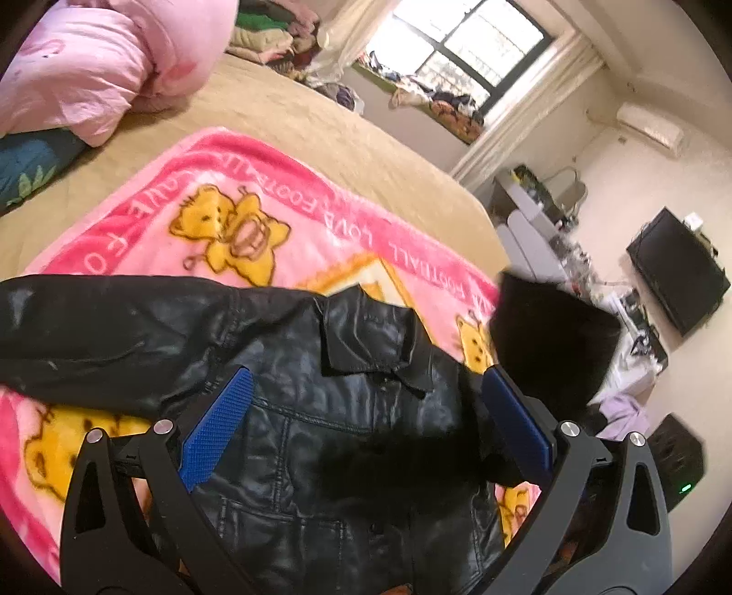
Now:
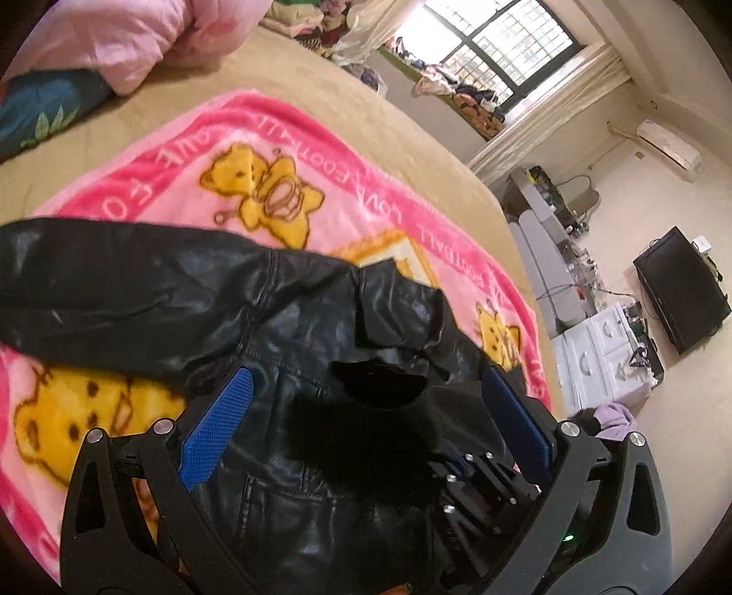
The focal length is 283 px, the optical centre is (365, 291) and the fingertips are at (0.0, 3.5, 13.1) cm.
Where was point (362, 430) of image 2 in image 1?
[330, 454]
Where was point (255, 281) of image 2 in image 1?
[219, 323]
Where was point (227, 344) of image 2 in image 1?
[196, 384]
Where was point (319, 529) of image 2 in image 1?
[290, 546]
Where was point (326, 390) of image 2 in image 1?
[293, 418]
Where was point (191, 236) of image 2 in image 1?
[161, 285]
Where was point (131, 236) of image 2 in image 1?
[109, 288]
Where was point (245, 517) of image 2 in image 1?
[221, 533]
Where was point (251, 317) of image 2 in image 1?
[217, 357]
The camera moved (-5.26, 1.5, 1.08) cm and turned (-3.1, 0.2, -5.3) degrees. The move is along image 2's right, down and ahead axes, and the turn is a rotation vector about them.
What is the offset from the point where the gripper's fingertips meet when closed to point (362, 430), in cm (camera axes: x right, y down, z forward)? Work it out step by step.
Match in image 1: (330, 454)
Lens distortion: too large to triangulate
Estimated depth ≈ 27.4 cm
Right of the camera ≈ -0.4 cm
Down from the camera ≈ 14.8 cm
From the fingertips = (right, down, depth) - fingertips = (-0.4, 14.8, 27.4) - (0.0, 3.5, 13.1) = (-0.4, 11.3, 14.3) cm
Is that point where the fingertips would close? no
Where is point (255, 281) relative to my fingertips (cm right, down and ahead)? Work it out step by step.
Match in image 1: (219, 323)
Lens distortion: too large to triangulate
Estimated depth ≈ 26.9 cm
Right of the camera ≈ -11.1 cm
Down from the camera ≈ -1.0 cm
From the fingertips = (right, down, depth) - fingertips = (-11.1, -1.0, 26.9) - (0.0, 3.5, 13.1) = (-11.1, -4.5, 13.8) cm
Is that point where the fingertips would close? no
